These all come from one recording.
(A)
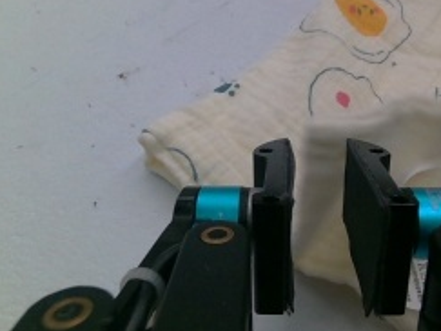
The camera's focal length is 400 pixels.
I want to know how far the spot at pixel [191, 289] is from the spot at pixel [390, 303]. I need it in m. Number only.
0.04
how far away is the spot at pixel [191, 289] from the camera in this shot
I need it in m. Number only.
0.06
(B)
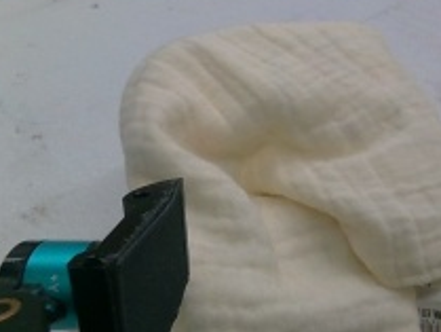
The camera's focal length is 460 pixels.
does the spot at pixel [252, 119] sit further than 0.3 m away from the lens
No
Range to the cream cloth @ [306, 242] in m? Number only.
0.14
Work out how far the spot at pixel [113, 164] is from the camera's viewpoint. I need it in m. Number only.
0.24
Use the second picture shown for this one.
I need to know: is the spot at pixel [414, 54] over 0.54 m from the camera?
No
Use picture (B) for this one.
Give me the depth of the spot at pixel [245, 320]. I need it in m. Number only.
0.11
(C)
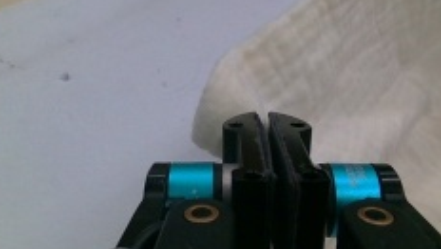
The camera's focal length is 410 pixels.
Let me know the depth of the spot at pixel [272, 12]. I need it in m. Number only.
0.29
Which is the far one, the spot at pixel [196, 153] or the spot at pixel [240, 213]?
spot at pixel [196, 153]
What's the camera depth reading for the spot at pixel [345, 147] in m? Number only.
0.19
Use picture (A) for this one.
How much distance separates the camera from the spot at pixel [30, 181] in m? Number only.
0.19
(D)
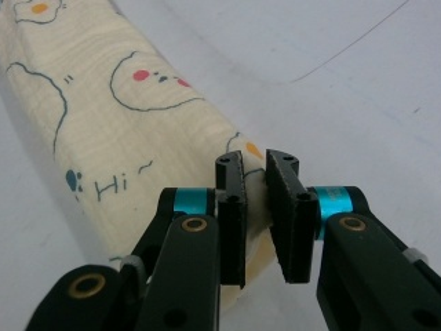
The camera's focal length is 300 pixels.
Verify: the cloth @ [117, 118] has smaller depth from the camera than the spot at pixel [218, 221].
No
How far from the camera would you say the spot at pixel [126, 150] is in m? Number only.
0.12
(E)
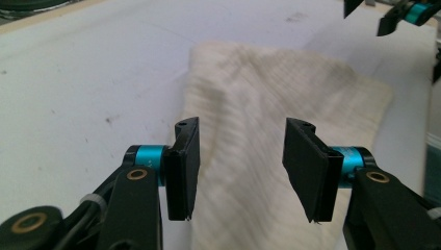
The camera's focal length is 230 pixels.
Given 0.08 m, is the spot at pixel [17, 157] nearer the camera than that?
No
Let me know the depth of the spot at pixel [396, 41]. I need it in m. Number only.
0.36
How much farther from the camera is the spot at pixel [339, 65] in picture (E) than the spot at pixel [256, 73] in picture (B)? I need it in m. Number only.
0.15
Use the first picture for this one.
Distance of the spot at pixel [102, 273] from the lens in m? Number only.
0.16
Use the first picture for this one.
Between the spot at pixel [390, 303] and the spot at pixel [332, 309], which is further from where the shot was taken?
spot at pixel [332, 309]
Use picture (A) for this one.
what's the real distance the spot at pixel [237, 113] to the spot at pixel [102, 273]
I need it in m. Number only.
0.09
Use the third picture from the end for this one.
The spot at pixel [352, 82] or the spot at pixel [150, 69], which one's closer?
spot at pixel [352, 82]
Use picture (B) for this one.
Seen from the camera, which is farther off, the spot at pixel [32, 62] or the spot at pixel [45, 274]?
spot at pixel [32, 62]
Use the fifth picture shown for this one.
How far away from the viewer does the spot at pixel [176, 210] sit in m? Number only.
0.08
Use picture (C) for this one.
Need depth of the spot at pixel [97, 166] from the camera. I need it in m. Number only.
0.20
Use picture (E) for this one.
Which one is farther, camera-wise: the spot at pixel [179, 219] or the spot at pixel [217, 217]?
spot at pixel [217, 217]
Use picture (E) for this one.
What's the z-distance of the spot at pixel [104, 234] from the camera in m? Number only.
0.05
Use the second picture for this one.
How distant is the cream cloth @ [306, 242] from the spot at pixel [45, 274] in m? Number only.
0.08
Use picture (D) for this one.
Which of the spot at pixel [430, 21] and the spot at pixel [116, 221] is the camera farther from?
spot at pixel [430, 21]
